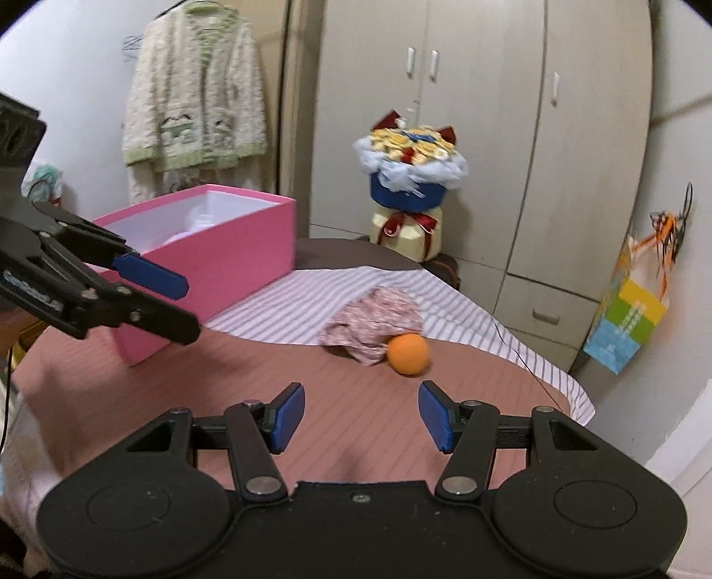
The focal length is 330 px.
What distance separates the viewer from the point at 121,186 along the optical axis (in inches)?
49.21

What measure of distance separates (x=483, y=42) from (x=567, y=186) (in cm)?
48.8

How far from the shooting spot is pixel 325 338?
13.20 inches

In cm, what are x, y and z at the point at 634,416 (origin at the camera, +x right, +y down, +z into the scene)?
(53.2, 19.7, 45.3)

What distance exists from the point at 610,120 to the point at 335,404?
1.011 m

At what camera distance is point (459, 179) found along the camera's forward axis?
0.708 m

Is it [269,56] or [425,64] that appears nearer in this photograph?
[425,64]

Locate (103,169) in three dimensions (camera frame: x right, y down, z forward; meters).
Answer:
(-1.228, -0.696, 1.117)

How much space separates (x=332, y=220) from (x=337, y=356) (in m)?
0.881

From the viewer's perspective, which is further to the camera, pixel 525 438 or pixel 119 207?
pixel 119 207

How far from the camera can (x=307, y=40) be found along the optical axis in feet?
3.152

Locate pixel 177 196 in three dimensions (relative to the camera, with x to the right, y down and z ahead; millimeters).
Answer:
(-297, -192, 459)

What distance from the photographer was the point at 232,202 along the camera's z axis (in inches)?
19.34

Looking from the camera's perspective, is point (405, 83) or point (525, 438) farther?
point (405, 83)

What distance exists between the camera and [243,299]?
411 millimetres

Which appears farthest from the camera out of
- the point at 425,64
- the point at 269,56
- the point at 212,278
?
the point at 269,56

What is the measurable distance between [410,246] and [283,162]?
739 millimetres

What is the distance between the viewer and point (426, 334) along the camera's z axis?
15.17 inches

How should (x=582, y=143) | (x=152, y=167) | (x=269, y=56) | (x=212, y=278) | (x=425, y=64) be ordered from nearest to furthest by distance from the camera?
(x=212, y=278) → (x=582, y=143) → (x=425, y=64) → (x=152, y=167) → (x=269, y=56)

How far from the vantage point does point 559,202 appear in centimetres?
79.8

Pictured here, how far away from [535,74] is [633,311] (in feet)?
2.263

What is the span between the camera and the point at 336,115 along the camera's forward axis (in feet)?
3.094

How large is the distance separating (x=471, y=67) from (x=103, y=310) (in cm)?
101.9
